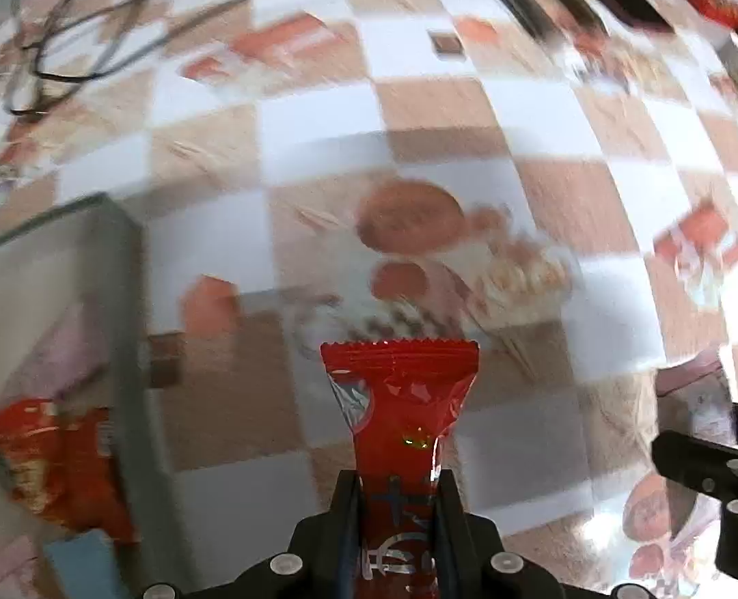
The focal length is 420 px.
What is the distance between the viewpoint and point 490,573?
0.066 m

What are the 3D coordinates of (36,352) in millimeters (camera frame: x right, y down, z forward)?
(-190, 19, 184)

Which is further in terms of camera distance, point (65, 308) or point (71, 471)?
point (65, 308)

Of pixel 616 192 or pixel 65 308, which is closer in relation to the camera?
pixel 65 308

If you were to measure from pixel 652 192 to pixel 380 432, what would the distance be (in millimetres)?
251

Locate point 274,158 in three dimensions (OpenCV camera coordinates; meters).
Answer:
(-0.052, -0.079, 0.219)

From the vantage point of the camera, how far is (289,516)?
17.5cm

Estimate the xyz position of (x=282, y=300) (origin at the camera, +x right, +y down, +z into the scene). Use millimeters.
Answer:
(-41, 0, 200)

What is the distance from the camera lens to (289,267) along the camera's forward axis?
20.4 centimetres

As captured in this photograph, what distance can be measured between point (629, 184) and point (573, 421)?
0.525 ft

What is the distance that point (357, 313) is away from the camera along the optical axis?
20.0 centimetres

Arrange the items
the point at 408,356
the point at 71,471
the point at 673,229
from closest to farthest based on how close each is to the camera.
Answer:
the point at 408,356 → the point at 71,471 → the point at 673,229

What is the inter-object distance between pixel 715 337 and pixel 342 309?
0.242 meters

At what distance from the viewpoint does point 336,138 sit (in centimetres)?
22.4

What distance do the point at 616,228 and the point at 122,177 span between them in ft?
0.965

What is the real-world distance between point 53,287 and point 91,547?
142 millimetres

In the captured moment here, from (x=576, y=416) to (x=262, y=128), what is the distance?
23.3 centimetres

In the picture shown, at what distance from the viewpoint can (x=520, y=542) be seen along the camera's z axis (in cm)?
17.5

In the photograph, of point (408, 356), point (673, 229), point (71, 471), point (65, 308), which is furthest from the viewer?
point (673, 229)

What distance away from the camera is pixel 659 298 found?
213 mm

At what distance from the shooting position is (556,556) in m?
0.173

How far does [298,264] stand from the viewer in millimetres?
205

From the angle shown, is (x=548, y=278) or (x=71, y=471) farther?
(x=548, y=278)
